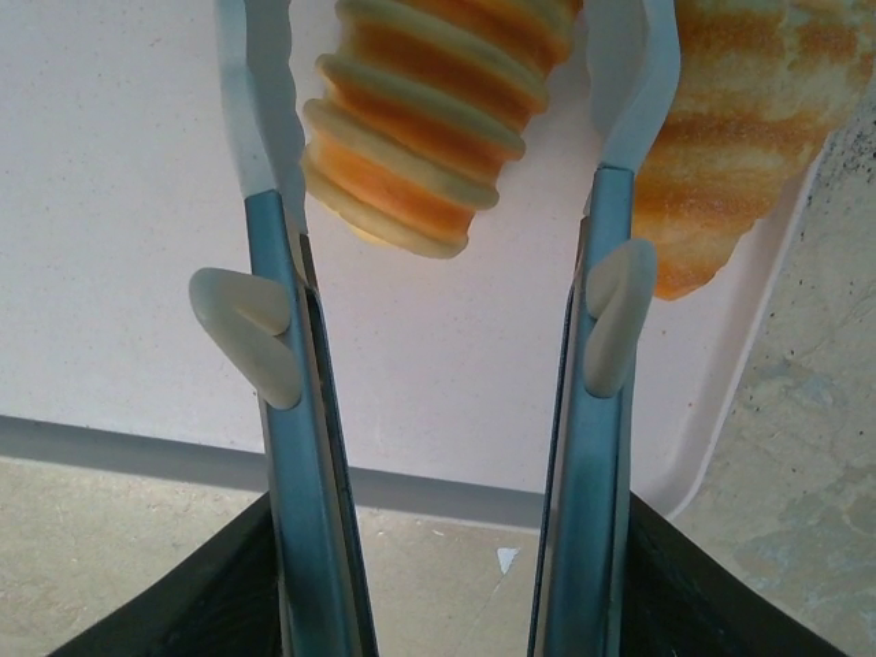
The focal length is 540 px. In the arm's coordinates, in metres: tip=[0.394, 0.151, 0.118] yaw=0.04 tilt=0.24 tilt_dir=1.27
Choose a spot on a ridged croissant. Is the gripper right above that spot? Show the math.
Ridged croissant: at (412, 152)
Spot straight below the gripper: (423, 341)
Gap right in the image ≈ -0.003 m
Gap up in the image ≈ 0.064 m
Image right, in the arm's axes = (cos(yaw), sin(yaw)) = (cos(0.04), sin(0.04)) = (0.999, 0.040)
Image up, in the arm's axes = (-sin(yaw), cos(yaw)) = (-0.040, 0.999)
Move = gap right × image right + gap up × image up = -0.003 × (0.999, 0.040) + 0.064 × (-0.040, 0.999) = (-0.006, 0.064) m
Goal = tip + move = (0.394, 0.151) + (-0.006, 0.064) = (0.388, 0.215) m
Distance to move = √((-0.006)² + 0.064²) = 0.064 m
Lined up (within 0.02 m)? 0.064 ≥ 0.02, so no
